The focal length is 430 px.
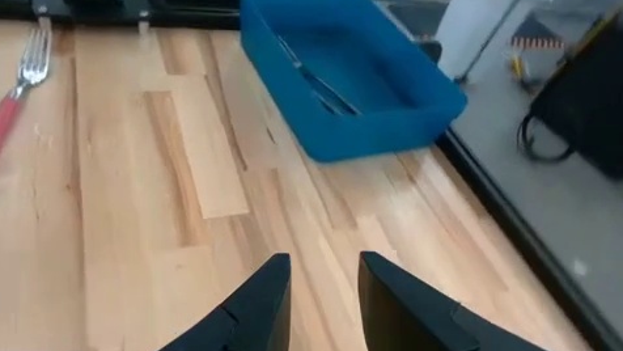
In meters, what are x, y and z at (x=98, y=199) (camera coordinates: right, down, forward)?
(-0.175, 0.020, 0.339)

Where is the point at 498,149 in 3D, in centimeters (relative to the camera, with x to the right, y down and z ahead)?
(89.5, -12.1, 209.8)

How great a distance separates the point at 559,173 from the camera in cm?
210.4

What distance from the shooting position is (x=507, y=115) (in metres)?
2.351

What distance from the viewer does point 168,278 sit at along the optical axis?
0.308 m

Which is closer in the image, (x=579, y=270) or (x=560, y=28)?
(x=579, y=270)

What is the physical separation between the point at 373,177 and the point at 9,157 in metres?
0.336

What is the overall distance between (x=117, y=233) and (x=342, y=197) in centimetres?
20.6

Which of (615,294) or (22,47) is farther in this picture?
(615,294)

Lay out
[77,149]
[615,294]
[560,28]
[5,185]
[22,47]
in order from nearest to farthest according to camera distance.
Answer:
[5,185] → [77,149] → [22,47] → [615,294] → [560,28]

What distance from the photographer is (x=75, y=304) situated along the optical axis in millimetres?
276

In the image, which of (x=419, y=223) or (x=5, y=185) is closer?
(x=5, y=185)

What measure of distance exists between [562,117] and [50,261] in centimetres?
240.8

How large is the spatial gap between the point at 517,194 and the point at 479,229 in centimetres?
164.5

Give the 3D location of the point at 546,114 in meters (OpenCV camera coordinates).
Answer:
(1.193, -0.308, 2.235)

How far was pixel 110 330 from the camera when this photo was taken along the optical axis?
271 mm

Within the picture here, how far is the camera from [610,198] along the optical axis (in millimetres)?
2068

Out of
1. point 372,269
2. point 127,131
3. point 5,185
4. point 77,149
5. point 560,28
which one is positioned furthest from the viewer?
point 560,28

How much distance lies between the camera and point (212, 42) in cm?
54.6

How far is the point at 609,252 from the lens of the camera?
1.800 m

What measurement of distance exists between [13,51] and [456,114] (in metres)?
0.476

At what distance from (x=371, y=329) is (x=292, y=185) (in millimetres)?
319

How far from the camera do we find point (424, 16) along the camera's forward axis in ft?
9.676
